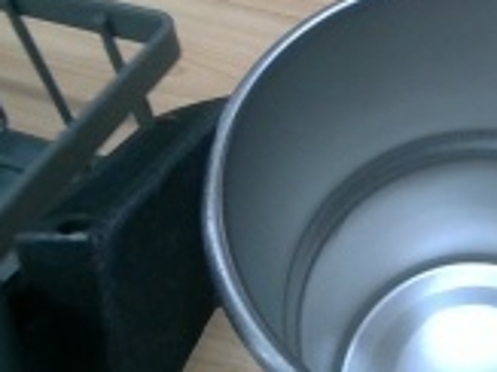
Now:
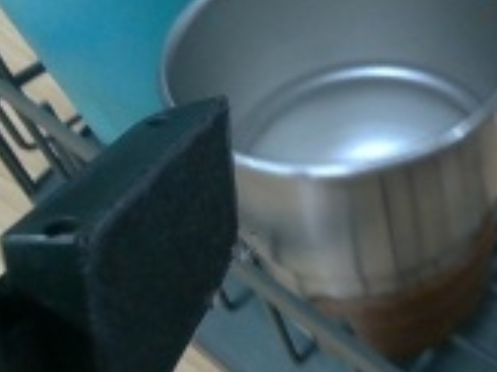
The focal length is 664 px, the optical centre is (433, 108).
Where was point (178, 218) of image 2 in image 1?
on the gripper
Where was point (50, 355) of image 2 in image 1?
on the gripper
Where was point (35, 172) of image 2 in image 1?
out of view
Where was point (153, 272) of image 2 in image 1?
on the gripper
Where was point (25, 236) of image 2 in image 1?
on the gripper
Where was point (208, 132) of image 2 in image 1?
on the gripper
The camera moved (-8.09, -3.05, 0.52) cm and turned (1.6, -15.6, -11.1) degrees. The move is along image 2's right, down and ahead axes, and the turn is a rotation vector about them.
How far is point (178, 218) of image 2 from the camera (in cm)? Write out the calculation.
Same point in image 1: it moves with the camera, so can't triangulate
Estimated depth ≈ 7.6 cm
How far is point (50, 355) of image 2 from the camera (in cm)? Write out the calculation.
Same point in image 1: it moves with the camera, so can't triangulate
Estimated depth ≈ 6.2 cm
